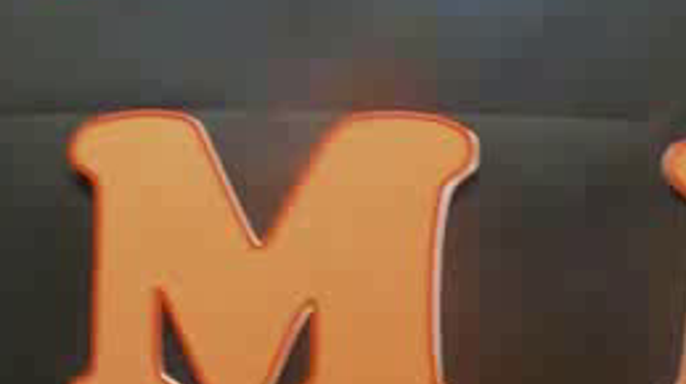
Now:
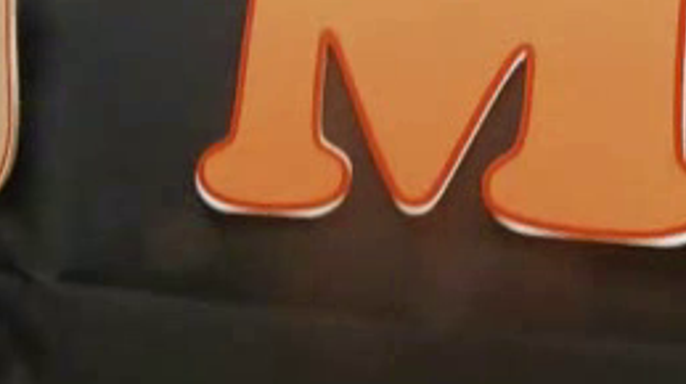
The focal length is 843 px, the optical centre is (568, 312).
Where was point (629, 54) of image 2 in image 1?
[392, 298]
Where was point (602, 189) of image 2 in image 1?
out of view
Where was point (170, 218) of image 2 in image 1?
out of view
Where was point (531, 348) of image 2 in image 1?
out of view
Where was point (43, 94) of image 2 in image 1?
out of view
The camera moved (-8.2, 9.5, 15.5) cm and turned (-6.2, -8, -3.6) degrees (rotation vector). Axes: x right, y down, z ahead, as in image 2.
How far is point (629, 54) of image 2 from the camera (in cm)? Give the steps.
Match in image 1: (392, 298)
Lens distortion: too large to triangulate
Depth by eye ≈ 51.0 cm
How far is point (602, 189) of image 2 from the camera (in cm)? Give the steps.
Match in image 1: out of view, so can't triangulate
Depth by eye ≈ 52.9 cm
